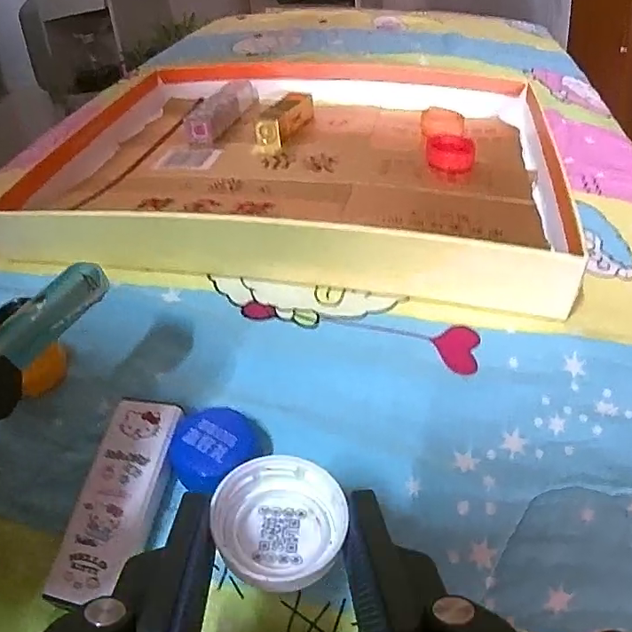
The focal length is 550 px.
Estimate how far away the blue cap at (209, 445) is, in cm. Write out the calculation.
Real span ~ 3.1 cm
Edges: (172, 472), (249, 418)
Apparent span = sqrt((249 - 172)**2 + (472 - 418)**2) = 94 px
Distance from the camera = focal length * real span / apparent span = 550 * 3.1 / 94 = 18.1 cm
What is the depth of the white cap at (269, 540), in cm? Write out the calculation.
Real span ~ 3.1 cm
Edges: (251, 585), (303, 459)
Apparent span = sqrt((303 - 251)**2 + (585 - 459)**2) = 136 px
Distance from the camera = focal length * real span / apparent span = 550 * 3.1 / 136 = 12.5 cm
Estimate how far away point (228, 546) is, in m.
0.118
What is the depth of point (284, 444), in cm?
18.6
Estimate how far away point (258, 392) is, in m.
0.202
